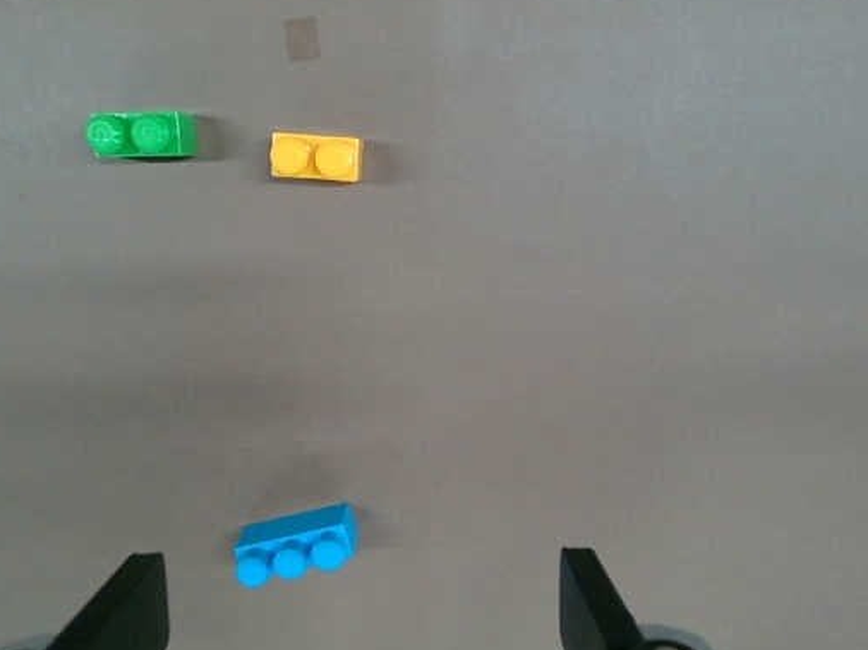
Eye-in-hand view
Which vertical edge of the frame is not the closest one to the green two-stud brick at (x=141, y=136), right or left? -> right
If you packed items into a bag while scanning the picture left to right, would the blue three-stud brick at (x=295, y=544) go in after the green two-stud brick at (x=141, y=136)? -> yes
